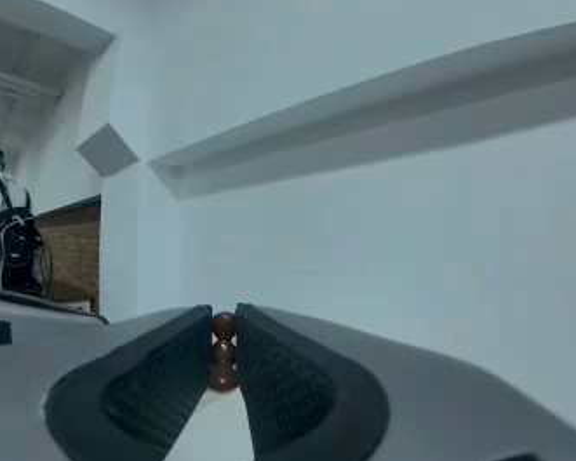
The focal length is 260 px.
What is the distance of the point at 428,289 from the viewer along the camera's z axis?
2.131ft

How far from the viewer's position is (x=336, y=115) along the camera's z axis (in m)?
0.743

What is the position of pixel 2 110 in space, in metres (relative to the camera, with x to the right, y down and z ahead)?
(-4.398, -1.702, 2.297)

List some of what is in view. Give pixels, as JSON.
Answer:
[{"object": "handle", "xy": [223, 355]}]

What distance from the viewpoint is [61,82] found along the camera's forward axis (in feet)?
7.028

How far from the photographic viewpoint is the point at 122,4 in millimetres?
871

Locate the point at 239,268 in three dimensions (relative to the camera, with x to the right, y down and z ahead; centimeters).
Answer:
(-16.7, 13.8, 92.7)

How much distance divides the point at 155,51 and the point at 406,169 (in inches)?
47.80

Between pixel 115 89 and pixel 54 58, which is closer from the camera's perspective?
pixel 115 89

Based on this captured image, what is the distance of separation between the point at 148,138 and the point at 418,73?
39.44 inches

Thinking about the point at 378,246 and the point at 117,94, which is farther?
the point at 117,94

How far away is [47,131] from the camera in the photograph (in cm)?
224.1

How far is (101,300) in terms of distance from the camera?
1.070 m

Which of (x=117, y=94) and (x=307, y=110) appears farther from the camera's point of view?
(x=117, y=94)

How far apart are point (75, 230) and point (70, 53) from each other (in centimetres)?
205.5

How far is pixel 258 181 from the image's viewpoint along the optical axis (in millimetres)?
891

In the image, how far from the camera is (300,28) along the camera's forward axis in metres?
0.622

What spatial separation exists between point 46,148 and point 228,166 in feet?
9.741
